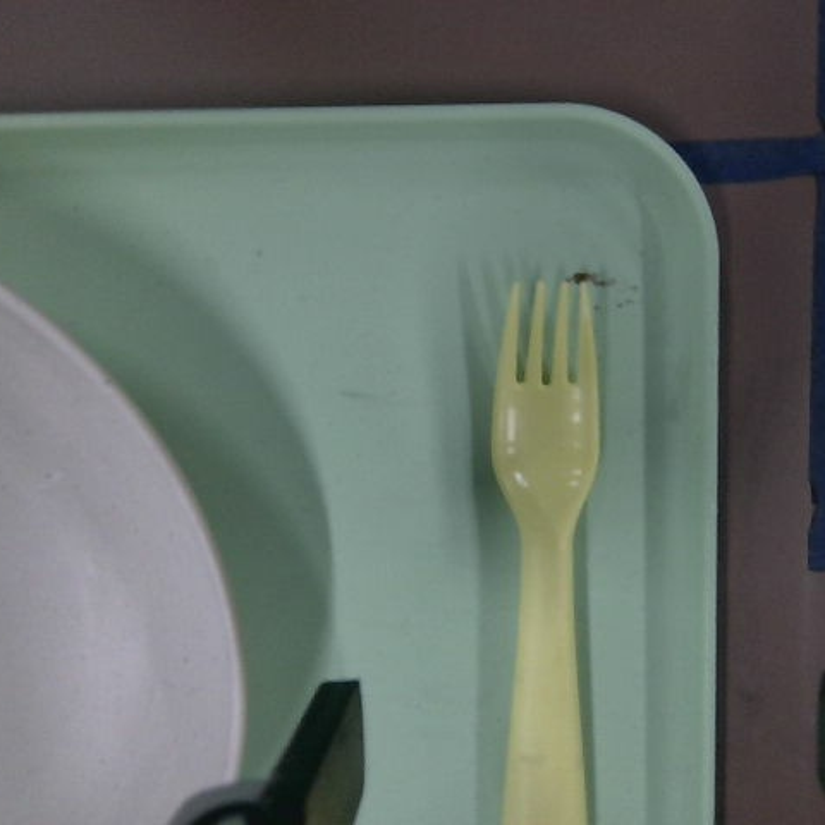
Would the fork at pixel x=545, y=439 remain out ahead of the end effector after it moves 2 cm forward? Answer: Yes
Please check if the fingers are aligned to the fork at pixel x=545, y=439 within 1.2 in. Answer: No
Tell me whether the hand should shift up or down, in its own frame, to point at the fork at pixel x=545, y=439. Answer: Up
